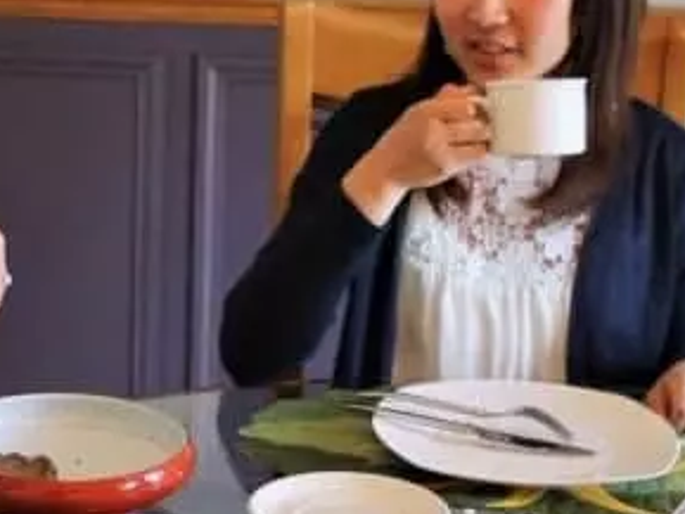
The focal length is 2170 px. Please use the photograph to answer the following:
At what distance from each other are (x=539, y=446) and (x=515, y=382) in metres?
0.17

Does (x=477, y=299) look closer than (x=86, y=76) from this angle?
Yes

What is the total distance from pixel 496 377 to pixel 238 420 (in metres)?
0.38

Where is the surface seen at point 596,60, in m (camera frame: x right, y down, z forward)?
(0.24, -0.19, 2.09)

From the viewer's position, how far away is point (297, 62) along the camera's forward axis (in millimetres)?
2294

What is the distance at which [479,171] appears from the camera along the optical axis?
212 centimetres

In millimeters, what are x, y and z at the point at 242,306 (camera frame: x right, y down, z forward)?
(-94, 47, 2072)

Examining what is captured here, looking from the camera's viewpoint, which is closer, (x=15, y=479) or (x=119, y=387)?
(x=15, y=479)

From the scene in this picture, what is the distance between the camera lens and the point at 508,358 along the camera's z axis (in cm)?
211

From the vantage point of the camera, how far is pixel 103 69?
3142mm

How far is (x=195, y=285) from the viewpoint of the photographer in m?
3.23

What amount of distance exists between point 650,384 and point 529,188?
0.72 feet

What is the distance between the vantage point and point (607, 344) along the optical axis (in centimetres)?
210

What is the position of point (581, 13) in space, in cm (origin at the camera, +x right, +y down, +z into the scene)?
(22, -23, 207)

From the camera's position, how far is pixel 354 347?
7.14 ft

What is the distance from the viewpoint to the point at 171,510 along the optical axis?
1625mm

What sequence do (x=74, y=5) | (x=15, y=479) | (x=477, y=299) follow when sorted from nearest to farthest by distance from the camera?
(x=15, y=479), (x=477, y=299), (x=74, y=5)

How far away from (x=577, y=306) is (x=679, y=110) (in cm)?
32

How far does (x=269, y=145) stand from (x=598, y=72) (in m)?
1.15

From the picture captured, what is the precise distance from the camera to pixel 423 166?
75.5 inches

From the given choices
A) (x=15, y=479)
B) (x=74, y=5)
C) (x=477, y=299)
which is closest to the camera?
(x=15, y=479)

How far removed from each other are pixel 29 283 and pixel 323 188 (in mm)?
1249

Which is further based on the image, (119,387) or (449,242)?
(119,387)
